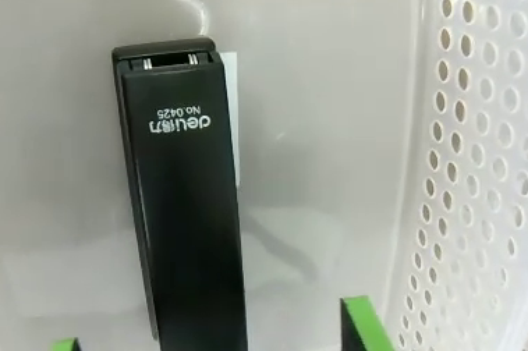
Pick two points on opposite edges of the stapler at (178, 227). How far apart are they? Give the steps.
Actual span ≈ 2.8 cm
Edges: (137, 233), (238, 219)
Apparent span = √((238 − 137)² + (233 − 219)²) = 102 px
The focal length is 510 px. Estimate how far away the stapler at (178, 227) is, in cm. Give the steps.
Depth = focal length × actual span / apparent span = 510 × 2.8 / 102 = 14.0 cm
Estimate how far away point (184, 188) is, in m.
0.132
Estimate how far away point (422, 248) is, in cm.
20.0
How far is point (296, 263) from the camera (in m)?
0.204
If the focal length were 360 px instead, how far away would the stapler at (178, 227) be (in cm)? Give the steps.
Depth = focal length × actual span / apparent span = 360 × 2.8 / 102 = 9.9 cm
